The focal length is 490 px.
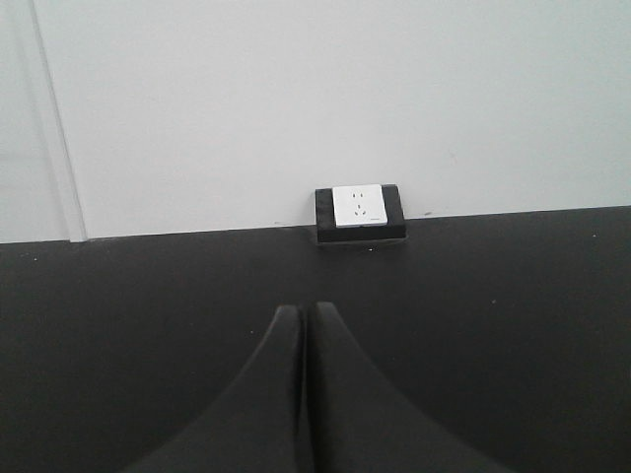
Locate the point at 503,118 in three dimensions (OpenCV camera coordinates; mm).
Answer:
(332, -162, 821)

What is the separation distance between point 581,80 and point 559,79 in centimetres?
3.6

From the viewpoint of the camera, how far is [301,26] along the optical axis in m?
0.761

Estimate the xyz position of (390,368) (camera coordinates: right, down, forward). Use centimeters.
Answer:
(8.5, 15.1, 48.3)

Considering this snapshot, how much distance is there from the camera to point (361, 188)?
0.844 m

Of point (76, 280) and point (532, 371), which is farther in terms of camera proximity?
point (76, 280)

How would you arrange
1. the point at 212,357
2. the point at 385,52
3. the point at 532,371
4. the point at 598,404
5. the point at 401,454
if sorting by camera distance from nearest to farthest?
1. the point at 401,454
2. the point at 598,404
3. the point at 532,371
4. the point at 212,357
5. the point at 385,52

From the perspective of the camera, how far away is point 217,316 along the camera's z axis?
59.0 cm

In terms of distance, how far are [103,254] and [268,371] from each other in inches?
30.30

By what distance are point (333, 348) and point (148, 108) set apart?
0.781 m

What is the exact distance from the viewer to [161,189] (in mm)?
849

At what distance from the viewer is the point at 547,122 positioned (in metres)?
0.826

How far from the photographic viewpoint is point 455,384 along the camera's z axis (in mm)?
455

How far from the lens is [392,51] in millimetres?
779

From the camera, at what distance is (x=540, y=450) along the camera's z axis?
0.379 m

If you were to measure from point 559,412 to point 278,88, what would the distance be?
59.3cm

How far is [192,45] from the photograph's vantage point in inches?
30.20

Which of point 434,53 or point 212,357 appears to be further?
point 434,53

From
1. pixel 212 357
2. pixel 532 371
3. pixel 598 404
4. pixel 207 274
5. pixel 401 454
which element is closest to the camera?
pixel 401 454

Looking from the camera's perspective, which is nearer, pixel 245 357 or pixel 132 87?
pixel 245 357

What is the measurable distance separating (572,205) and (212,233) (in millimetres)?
644

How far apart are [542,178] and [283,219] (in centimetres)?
46.2

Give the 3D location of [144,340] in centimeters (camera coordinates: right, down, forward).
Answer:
(-18.0, 14.1, 54.8)
